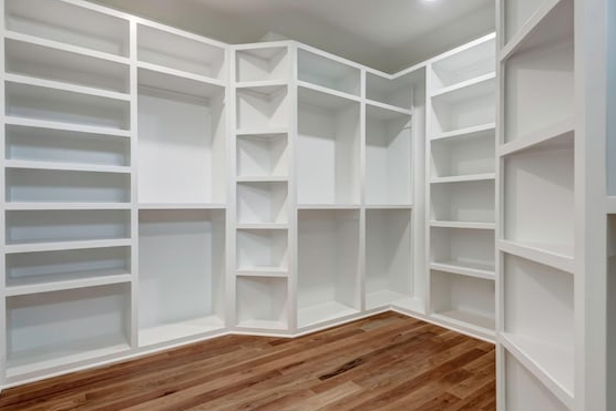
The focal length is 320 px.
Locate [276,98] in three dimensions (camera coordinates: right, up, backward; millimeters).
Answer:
(-275, 940, -2799)

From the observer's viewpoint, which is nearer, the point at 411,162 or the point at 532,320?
the point at 532,320

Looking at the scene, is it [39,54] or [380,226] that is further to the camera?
[380,226]

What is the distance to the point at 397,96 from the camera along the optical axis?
3.61 m

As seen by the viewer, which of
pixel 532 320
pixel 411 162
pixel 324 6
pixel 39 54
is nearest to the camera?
pixel 532 320

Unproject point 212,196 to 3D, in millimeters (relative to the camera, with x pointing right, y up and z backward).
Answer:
(-865, 79, -2881)

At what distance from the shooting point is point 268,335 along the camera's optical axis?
2.60 metres

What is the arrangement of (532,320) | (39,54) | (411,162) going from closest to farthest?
(532,320), (39,54), (411,162)

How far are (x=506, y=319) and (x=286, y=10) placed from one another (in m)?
2.65

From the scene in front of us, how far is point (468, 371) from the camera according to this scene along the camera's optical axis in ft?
6.64

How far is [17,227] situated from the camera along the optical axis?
83.0 inches

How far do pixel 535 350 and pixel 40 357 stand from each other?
277cm

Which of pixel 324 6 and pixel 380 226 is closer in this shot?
pixel 324 6

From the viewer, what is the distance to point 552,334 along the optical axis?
3.75 ft

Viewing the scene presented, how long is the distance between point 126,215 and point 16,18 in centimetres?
144

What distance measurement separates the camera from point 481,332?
2542 mm

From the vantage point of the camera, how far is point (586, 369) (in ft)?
2.60

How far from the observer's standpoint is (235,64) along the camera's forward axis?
8.76 ft

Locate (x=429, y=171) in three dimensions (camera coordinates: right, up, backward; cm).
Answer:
(113, 32, -296)

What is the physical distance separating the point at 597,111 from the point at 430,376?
69.5 inches

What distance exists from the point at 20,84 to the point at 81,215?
90 centimetres

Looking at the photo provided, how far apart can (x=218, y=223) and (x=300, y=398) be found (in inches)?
61.9

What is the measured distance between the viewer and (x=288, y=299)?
263cm
